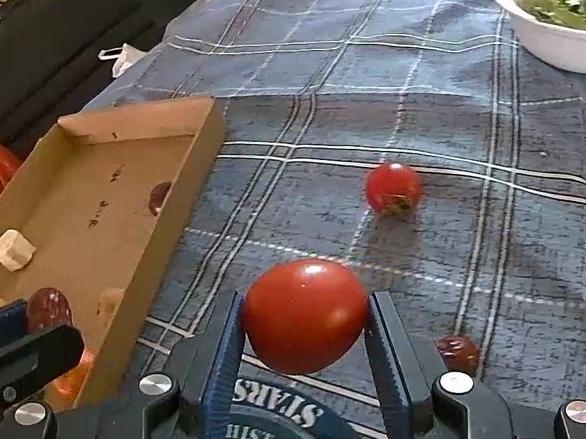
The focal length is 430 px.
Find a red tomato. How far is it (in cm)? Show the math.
Position in the image: (304, 315)
Opposite edges: (250, 341), (361, 286)
Size in pixels = sqrt((361 - 250)^2 + (341 - 286)^2) = 124 px
Real size ≈ 3.3 cm
Depth = focal length * real size / size in pixels = 430 * 3.3 / 124 = 11.4 cm
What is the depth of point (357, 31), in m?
0.41
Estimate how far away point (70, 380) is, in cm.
19.5
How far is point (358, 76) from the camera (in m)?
0.35
